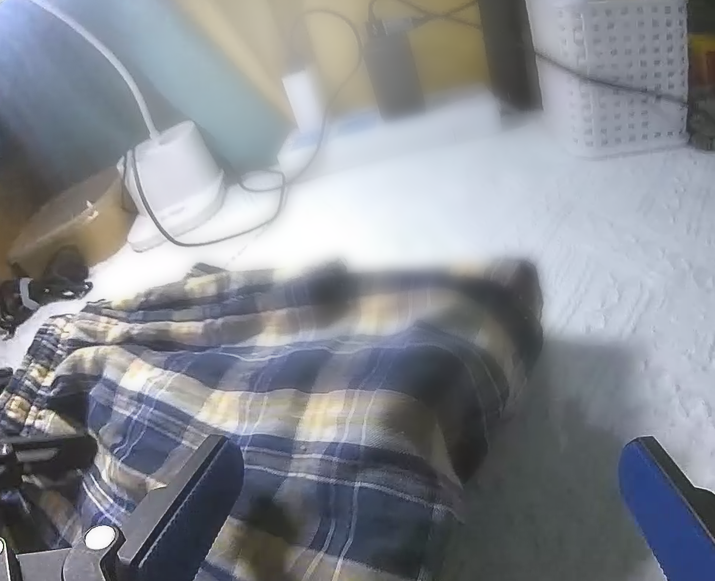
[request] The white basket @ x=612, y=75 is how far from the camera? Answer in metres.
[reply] ~0.226 m
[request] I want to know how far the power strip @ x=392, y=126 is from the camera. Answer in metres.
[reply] ~0.346 m
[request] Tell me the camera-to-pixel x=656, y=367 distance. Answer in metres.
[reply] ~0.151 m
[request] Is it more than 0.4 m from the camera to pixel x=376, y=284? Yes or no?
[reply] No
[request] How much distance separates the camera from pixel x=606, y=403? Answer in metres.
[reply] ~0.150 m
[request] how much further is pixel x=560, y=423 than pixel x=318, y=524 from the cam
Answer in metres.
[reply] ~0.054 m
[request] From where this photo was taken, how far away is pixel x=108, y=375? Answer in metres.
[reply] ~0.178 m
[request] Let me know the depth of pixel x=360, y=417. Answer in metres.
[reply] ~0.111 m
